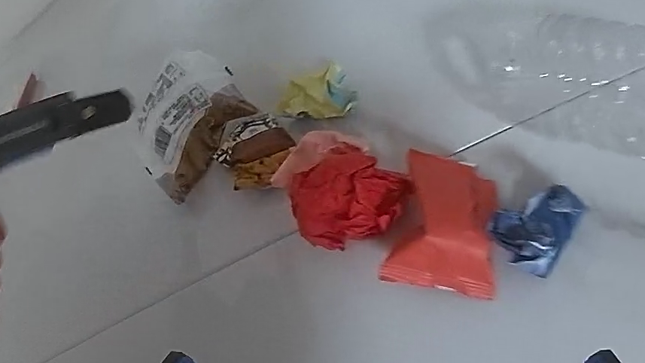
If objects are stored in an array ordered by image column, with index 0 at the left, which gets the last index: the blue wrapper or the red paper ball?
Answer:
The blue wrapper
With the origin at the red paper ball and x increasing to the left in the image, is the blue wrapper's x coordinate negative or positive?
Answer:
Negative
